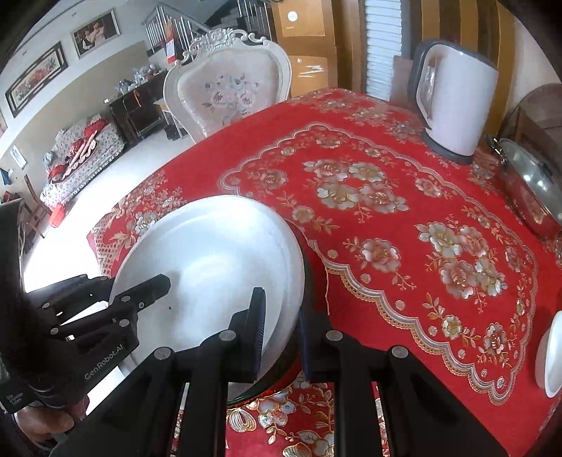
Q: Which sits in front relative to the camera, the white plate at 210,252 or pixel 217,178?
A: The white plate at 210,252
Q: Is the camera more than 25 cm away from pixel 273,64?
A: Yes
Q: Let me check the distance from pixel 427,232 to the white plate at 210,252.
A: 26.0 cm
